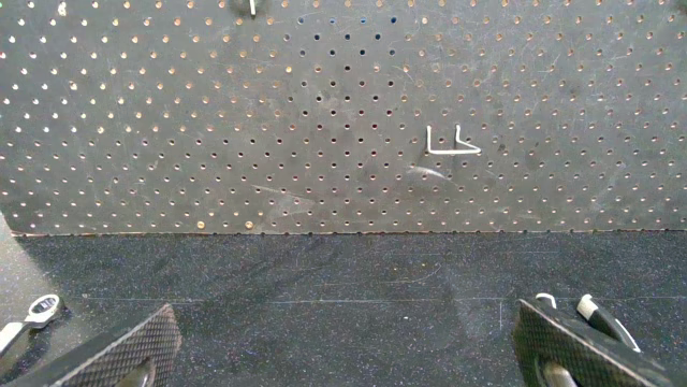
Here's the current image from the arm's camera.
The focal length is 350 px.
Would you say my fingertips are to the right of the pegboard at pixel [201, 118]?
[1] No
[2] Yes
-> [2]
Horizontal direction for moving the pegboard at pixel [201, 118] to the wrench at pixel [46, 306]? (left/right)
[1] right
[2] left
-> [2]
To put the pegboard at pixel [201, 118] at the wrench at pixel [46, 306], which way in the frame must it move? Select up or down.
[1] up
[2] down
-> [2]
